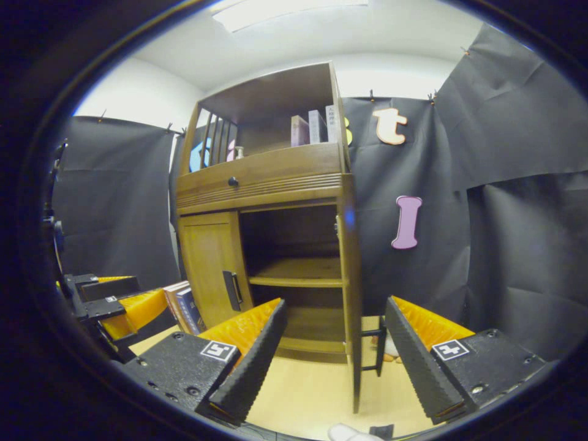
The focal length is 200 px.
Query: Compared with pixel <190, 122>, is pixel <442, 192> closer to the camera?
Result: No.
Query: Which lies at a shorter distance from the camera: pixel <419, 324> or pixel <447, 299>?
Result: Pixel <419, 324>.
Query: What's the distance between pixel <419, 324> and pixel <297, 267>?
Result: 51.7 cm.
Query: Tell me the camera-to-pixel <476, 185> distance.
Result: 54.2 cm.
